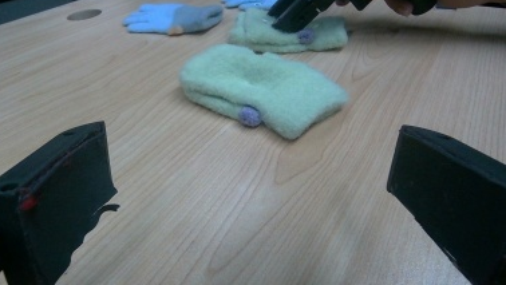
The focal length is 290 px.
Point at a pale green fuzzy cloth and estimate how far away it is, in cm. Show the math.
Location: (255, 34)
Edge pixels: (233, 27), (346, 39)
Apparent span = sqrt((346 - 233)^2 + (39 - 27)^2) = 114 px
Physical span ≈ 11.0 cm
Distance = focal length * physical span / apparent span = 290 * 11.0 / 114 = 28.0 cm
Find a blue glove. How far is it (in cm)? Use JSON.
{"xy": [172, 19], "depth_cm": 35.2}
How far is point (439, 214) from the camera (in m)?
0.073
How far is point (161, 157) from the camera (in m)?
0.184
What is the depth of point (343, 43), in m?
0.280
